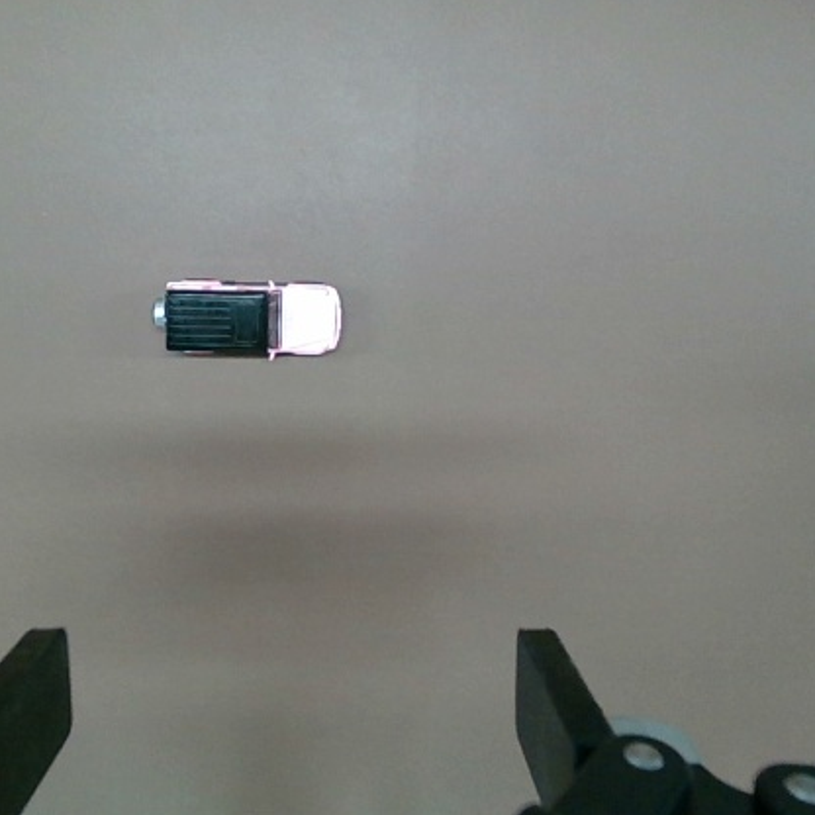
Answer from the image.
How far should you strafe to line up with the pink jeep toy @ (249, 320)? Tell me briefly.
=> For the pink jeep toy @ (249, 320): 5.5 centimeters left.
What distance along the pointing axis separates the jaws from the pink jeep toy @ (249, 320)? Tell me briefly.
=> 36.9 centimeters ahead.
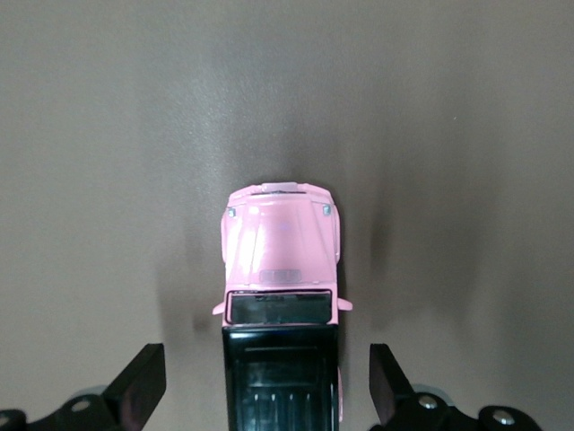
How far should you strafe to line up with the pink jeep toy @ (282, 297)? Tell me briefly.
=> For the pink jeep toy @ (282, 297): 0.8 centimeters right.
